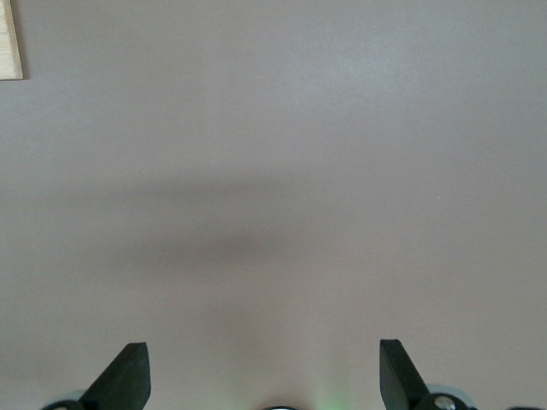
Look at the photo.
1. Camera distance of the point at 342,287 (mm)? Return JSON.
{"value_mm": 662}
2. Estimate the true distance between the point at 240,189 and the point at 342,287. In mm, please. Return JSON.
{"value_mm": 238}
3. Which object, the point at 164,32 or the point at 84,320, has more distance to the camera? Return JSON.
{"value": "point at 84,320"}
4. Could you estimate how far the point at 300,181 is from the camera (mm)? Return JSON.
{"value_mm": 626}
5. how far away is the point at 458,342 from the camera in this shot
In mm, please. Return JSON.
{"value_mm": 674}
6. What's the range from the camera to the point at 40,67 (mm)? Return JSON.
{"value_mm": 608}
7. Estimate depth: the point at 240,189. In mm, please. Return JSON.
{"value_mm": 634}
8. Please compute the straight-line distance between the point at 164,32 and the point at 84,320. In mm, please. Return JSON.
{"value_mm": 504}
